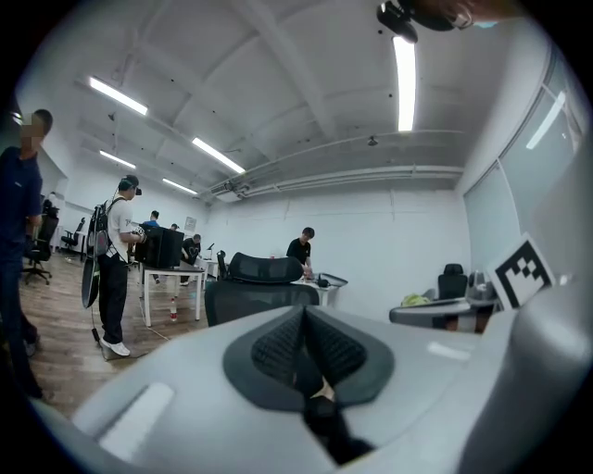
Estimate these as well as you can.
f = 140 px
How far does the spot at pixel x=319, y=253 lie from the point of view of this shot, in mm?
Measured from the camera, the spot at pixel x=319, y=253 is 2991 millimetres away.
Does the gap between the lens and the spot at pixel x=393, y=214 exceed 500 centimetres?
nope
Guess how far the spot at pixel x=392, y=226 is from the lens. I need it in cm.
The z-distance from the camera to the spot at pixel x=392, y=226 is 243.2 centimetres.
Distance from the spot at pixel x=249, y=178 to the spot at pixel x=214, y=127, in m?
The distance from the spot at pixel x=214, y=127 to the spot at pixel x=249, y=178 is 1.741 metres.
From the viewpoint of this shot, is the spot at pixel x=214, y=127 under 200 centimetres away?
nope
